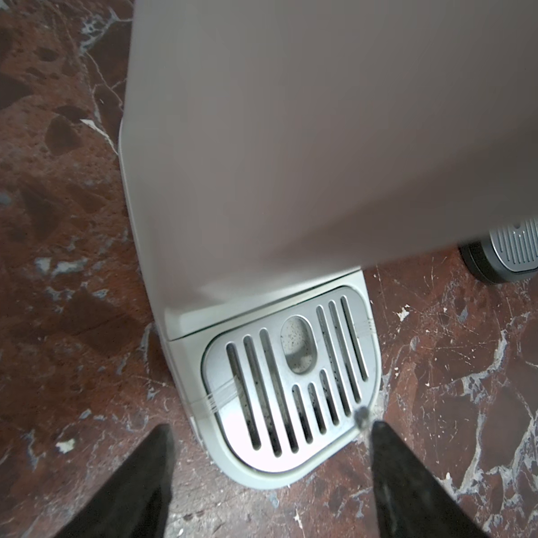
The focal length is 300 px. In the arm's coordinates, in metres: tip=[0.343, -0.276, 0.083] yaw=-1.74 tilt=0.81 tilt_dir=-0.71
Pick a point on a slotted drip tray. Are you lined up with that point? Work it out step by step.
Slotted drip tray: at (290, 382)
Where the gripper would land if lowered vertically: (221, 407)
Error right in the picture: about 0.036 m
Error up in the picture: about 0.008 m
Picture right, in the arm's axes = (cos(yaw), sin(yaw)) = (cos(-1.74), sin(-1.74)) = (-0.168, -0.986)
Picture up, in the arm's axes = (-sin(yaw), cos(yaw)) = (0.986, -0.168)
Move = error right * picture right + error up * picture up = 0.036 * (-0.168, -0.986) + 0.008 * (0.986, -0.168) = (0.002, -0.037) m
New position = tip + move = (0.343, -0.276) + (0.002, -0.037) = (0.345, -0.313) m
Length of the move = sqrt(0.002^2 + (-0.037)^2) = 0.037 m
Lined up (within 0.02 m)? 0.037 >= 0.02, so no
